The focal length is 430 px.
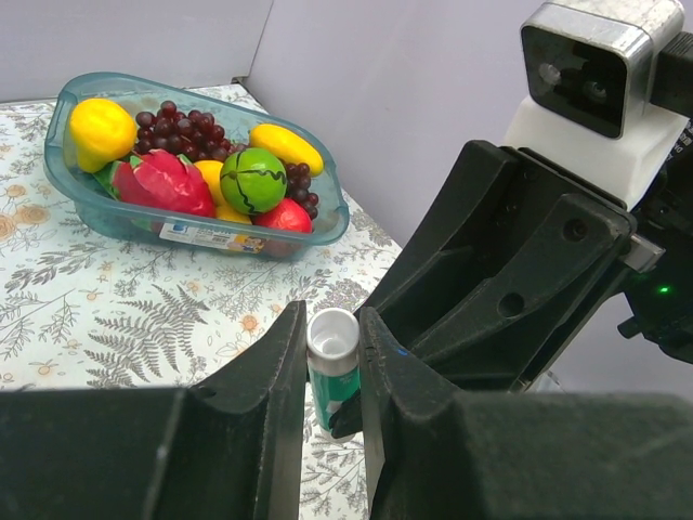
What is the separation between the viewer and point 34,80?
0.57 meters

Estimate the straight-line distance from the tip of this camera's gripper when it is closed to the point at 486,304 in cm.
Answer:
5.6

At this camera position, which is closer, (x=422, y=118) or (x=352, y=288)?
(x=352, y=288)

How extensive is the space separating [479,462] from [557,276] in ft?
0.43

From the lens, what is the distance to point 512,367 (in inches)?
6.99

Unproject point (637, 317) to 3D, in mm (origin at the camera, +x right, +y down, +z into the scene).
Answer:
(173, 31, 243)

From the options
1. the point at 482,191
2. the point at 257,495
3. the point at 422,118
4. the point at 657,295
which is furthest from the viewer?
the point at 422,118

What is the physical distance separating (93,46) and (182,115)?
16.6cm

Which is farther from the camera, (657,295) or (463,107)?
(463,107)

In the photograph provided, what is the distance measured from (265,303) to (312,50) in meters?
0.49

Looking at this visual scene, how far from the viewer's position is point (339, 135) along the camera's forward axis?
2.601ft

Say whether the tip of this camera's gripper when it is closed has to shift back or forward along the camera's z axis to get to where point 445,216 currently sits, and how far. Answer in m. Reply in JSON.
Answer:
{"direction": "forward", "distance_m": 0.028}

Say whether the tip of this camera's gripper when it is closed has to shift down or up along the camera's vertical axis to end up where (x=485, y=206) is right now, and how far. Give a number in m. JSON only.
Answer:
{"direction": "up", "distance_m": 0.041}

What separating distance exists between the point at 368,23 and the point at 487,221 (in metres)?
0.63

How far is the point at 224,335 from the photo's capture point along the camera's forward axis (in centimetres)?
49.4

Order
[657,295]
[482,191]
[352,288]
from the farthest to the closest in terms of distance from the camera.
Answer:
[352,288] → [657,295] → [482,191]

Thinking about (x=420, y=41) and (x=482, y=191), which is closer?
(x=482, y=191)

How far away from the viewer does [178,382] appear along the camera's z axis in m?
0.43

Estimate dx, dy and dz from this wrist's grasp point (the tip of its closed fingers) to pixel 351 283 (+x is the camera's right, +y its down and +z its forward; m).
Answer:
(0.022, 0.011, 0.497)

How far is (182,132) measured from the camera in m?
0.56

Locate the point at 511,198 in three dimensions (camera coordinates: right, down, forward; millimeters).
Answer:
(72, -27, 174)

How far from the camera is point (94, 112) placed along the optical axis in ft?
1.57

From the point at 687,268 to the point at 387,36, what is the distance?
593 mm

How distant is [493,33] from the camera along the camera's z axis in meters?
0.59

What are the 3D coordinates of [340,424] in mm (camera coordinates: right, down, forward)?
(1, 60, 158)

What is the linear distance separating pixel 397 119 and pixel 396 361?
26.80 inches

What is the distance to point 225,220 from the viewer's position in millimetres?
486
